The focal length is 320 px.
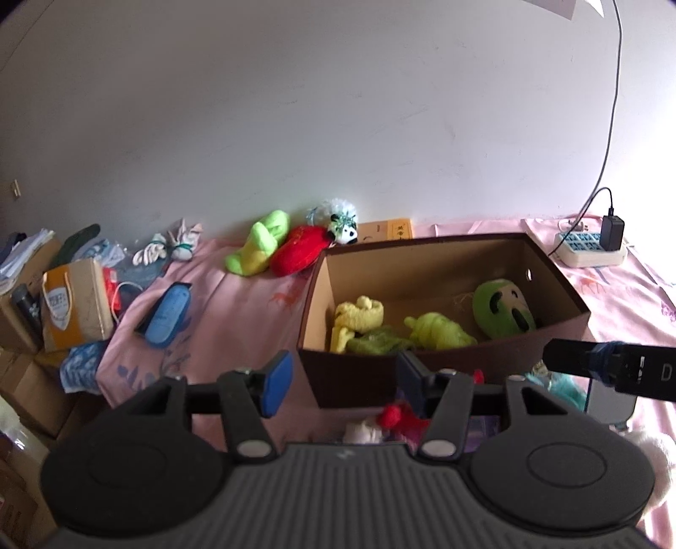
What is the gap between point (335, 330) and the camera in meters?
0.439

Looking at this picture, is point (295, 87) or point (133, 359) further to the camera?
point (295, 87)

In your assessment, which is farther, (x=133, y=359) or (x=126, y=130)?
(x=126, y=130)

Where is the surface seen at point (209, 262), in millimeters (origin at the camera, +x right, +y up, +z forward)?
(-341, 44, 720)

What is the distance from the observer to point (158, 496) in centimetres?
3.9

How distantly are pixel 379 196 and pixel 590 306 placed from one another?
51.1 cm

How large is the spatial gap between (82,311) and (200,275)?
311mm

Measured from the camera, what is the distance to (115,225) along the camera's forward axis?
824 mm

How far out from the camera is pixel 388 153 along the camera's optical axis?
0.657 metres

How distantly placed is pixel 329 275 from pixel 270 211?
0.362 meters

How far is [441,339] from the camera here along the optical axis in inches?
14.28

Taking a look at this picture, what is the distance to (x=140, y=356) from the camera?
1.626 ft

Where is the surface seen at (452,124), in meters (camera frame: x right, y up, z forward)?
(0.227, 0.341, 0.600)

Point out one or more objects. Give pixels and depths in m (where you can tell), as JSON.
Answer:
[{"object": "small panda toy", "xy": [344, 228], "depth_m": 0.673}, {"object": "brown cardboard box", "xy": [444, 363]}, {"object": "round green-faced toy", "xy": [503, 311], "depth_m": 0.353}, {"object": "red plush", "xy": [300, 249], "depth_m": 0.632}, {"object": "lime plush", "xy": [440, 330], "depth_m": 0.374}, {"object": "lime-green plush", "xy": [260, 247], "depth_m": 0.623}]

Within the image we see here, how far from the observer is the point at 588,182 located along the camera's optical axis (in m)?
0.609

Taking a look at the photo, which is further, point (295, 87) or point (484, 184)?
point (484, 184)

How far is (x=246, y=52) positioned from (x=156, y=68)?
265mm

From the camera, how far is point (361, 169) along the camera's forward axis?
2.242 ft
